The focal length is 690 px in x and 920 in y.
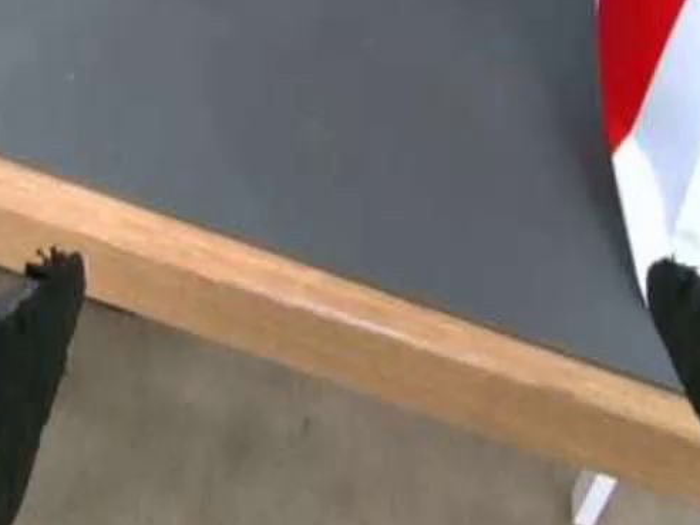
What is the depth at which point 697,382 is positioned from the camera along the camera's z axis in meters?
0.12

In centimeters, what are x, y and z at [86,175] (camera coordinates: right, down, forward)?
(-9.8, -2.4, 25.3)

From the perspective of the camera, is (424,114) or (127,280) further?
(424,114)

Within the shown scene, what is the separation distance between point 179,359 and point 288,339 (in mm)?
1020

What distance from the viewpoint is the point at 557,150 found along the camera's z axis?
1.011 ft

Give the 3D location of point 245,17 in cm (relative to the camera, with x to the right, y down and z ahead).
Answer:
(-5.1, -8.9, 33.5)

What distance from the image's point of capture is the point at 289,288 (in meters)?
0.24

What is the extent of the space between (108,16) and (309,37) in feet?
0.31

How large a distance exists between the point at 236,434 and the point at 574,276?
952mm

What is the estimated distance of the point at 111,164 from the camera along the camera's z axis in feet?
0.85

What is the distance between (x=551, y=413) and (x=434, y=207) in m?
0.07

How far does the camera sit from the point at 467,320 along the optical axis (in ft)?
0.80

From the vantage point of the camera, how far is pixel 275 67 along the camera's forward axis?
312 mm

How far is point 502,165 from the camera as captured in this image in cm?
29.6

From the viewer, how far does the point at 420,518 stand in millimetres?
1129

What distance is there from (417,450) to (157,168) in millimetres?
1005

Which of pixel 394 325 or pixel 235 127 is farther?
pixel 235 127

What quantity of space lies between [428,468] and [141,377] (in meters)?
0.51

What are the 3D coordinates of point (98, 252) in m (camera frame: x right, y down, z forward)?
(-0.089, -0.003, 0.243)

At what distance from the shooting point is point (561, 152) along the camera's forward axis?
307 millimetres

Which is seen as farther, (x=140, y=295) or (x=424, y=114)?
(x=424, y=114)
